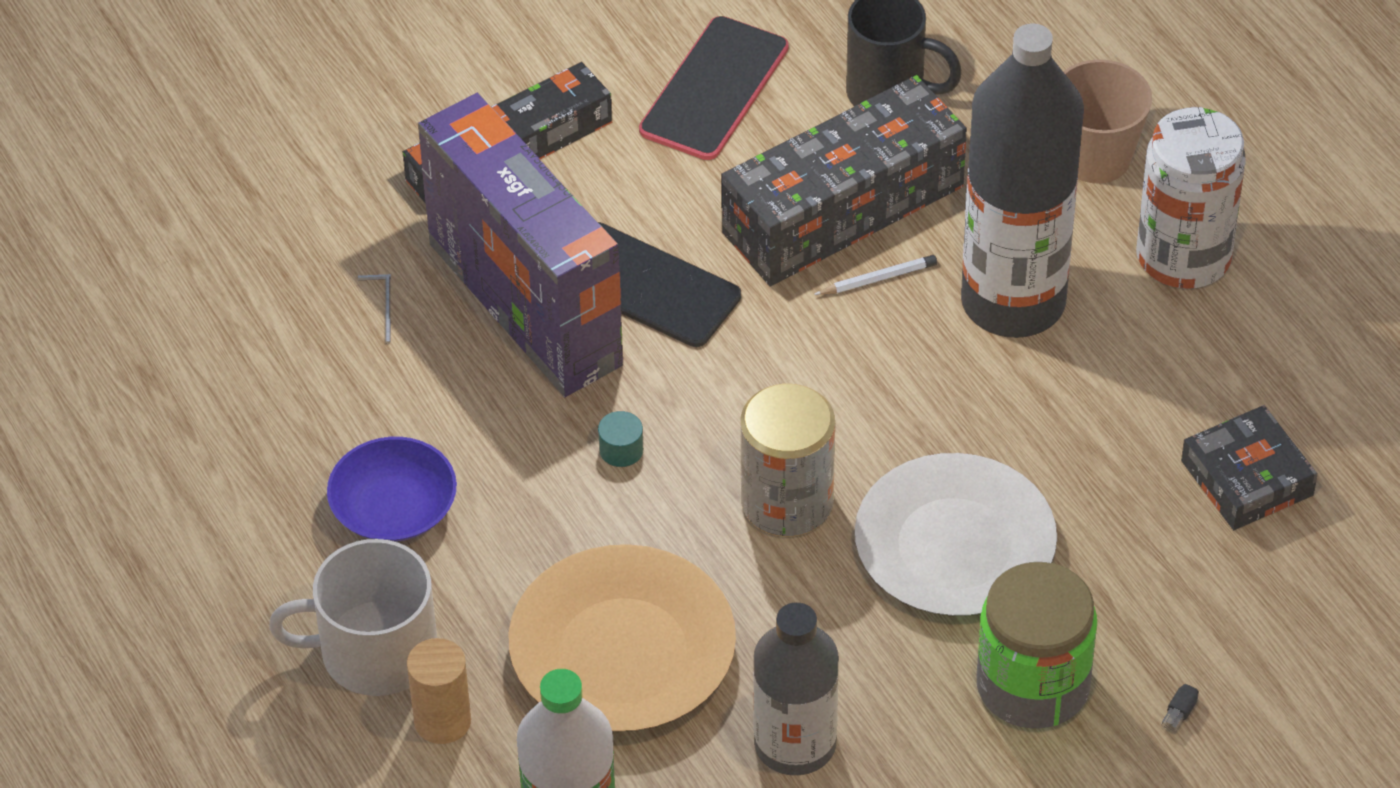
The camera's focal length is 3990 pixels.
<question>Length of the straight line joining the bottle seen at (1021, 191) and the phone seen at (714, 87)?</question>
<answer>~41 cm</answer>
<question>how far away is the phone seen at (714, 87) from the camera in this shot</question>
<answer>~347 cm</answer>
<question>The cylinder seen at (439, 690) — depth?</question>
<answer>~300 cm</answer>
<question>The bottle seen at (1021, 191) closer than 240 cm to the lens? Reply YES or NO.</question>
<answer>NO</answer>
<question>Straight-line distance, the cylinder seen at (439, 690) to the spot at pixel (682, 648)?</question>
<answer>~21 cm</answer>
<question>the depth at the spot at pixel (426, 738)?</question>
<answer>~305 cm</answer>
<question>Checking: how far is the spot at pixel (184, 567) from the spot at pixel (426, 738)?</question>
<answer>~26 cm</answer>
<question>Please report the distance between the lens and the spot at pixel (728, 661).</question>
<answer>~307 cm</answer>
